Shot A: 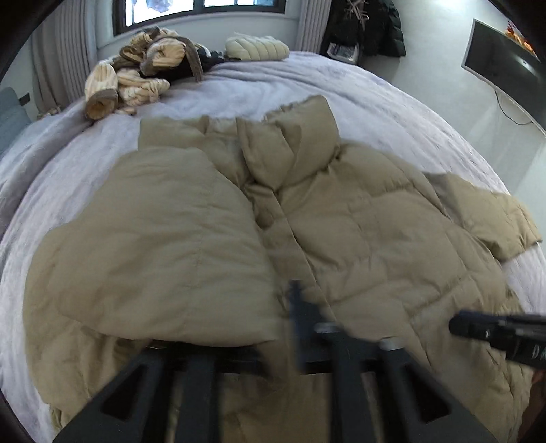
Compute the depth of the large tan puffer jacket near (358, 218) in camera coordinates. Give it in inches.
approx. 7.2 in
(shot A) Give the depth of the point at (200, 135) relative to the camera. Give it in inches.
approx. 7.2 in
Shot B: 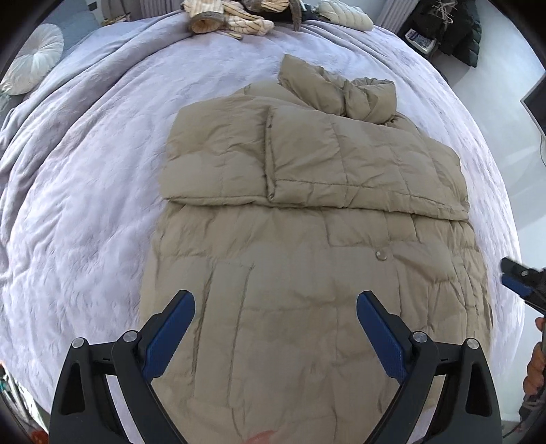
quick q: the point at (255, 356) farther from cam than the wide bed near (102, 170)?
nope
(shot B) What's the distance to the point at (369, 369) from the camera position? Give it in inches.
approx. 6.6 in
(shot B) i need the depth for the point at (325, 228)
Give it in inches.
approx. 9.4 in
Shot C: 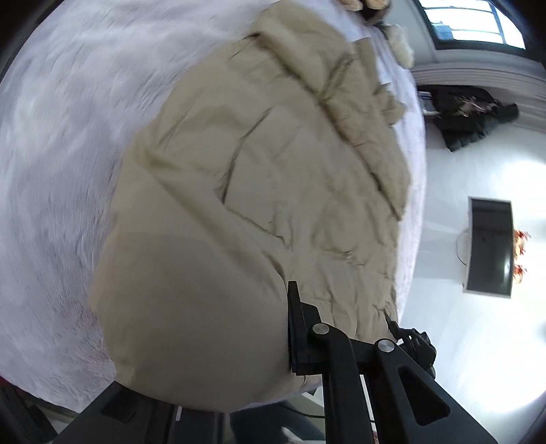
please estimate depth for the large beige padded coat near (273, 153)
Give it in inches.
approx. 6.9 in
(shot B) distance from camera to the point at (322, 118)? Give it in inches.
approx. 10.5 in
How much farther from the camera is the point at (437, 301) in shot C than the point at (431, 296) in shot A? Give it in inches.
39.0 in
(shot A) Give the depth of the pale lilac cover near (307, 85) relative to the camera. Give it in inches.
approx. 19.1 in
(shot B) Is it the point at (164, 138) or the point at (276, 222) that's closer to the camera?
the point at (276, 222)
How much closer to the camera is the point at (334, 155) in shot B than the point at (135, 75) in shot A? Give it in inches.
6.0 in
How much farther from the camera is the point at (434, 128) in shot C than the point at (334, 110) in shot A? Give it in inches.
41.7 in
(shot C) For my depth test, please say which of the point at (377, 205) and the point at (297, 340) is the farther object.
the point at (377, 205)
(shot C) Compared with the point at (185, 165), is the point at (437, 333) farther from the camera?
yep
